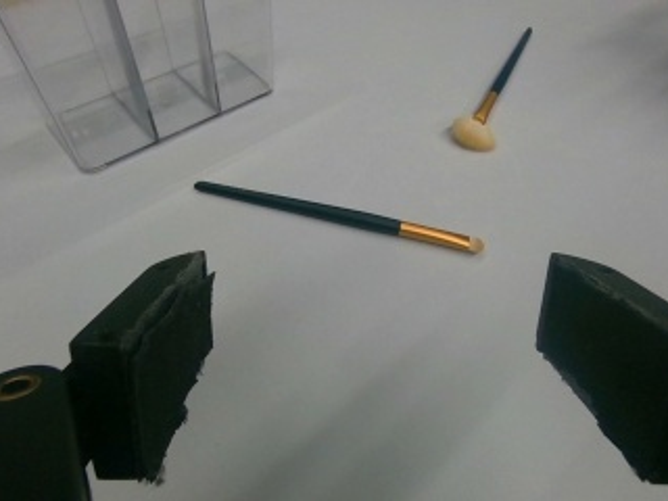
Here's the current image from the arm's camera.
### How far away does the point at (264, 88) sit from the point where this was shot, in cm?
28.6 cm

### Of the point at (420, 437) and the point at (266, 88), which sits deeper in the scene?
the point at (266, 88)

### So how far away from us is the point at (15, 180) in this picture, in cm?
23.8 cm

### Is the point at (155, 299) further away from the camera than the point at (525, 136)?
no

### Looking at this photo, what's the depth of the point at (172, 355), in cm?
7.5 cm

### Tell me the distance between the point at (264, 88) and the point at (155, 299). (in cm)
23.9 cm

### What's the spatial distance between the point at (266, 88) and the point at (420, 437), in cm?
22.1 cm

